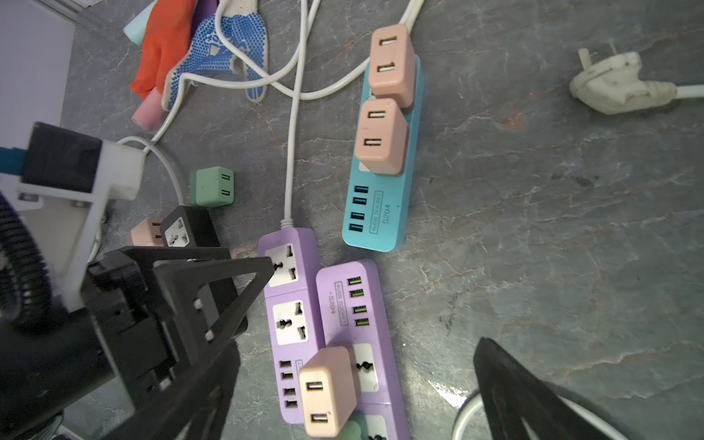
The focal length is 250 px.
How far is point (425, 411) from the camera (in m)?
0.21
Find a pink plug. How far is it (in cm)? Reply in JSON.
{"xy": [327, 389], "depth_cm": 16.1}
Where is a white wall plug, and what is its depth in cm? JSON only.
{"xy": [617, 87], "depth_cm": 16.1}
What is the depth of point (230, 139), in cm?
32.1
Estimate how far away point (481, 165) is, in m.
0.21
